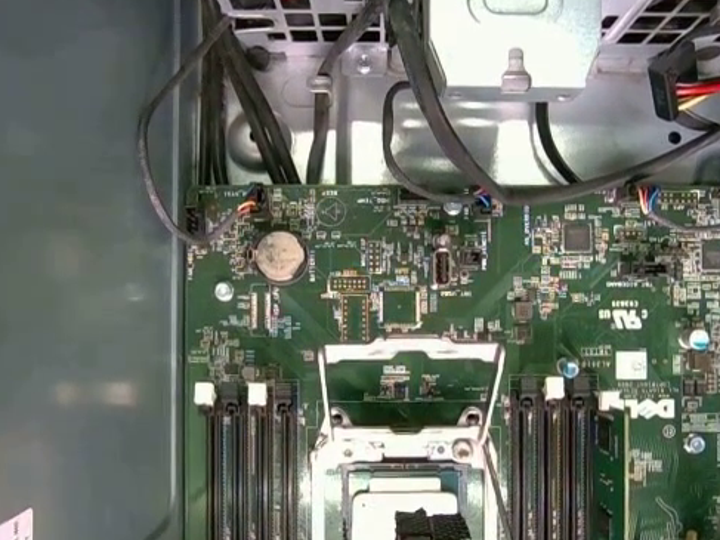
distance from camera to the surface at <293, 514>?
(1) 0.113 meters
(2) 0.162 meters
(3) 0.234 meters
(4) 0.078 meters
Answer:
3
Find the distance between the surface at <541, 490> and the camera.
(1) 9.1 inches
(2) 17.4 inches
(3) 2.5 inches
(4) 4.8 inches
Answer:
1
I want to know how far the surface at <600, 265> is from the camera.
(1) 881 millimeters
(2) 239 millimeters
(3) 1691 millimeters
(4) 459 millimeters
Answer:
2
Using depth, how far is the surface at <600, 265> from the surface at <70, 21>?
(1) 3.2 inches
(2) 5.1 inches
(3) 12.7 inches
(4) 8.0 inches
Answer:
4
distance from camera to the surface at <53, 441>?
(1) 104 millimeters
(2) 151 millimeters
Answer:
2
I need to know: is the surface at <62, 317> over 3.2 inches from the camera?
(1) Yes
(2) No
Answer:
1
